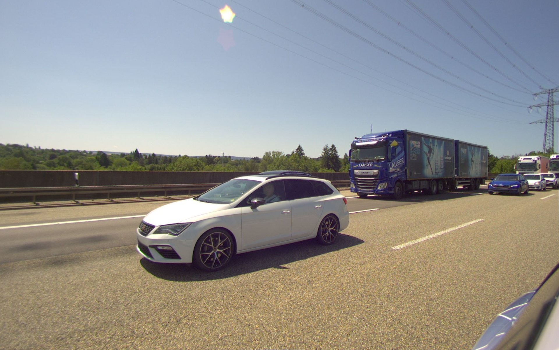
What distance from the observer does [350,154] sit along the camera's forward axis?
17.7m

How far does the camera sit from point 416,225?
829 cm

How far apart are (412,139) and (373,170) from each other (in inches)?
141

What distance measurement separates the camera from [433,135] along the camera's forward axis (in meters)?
19.3

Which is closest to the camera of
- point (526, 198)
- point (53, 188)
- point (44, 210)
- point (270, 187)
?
point (270, 187)

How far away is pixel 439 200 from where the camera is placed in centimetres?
1556

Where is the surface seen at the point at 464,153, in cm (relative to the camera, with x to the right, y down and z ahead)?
(1504, -137, 2298)

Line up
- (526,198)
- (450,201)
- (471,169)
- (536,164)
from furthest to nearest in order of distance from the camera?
(536,164)
(471,169)
(526,198)
(450,201)

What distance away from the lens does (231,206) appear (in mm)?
4672

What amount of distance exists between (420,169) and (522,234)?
447 inches

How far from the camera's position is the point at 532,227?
7.89 meters

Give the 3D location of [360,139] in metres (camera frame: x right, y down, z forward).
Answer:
(4.97, -1.83, 16.96)

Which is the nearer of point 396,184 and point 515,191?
point 396,184

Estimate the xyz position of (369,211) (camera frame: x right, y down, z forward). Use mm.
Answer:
(3530, 1460, 10903)

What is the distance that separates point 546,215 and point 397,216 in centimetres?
533

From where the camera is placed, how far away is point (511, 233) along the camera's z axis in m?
7.16

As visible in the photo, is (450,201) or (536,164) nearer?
(450,201)

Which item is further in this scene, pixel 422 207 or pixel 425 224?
pixel 422 207

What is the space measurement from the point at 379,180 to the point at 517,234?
872 centimetres

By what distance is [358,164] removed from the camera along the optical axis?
1680 centimetres

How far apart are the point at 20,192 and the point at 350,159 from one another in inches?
628

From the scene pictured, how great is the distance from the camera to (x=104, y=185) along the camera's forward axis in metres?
14.2

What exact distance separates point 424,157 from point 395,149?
13.6 feet
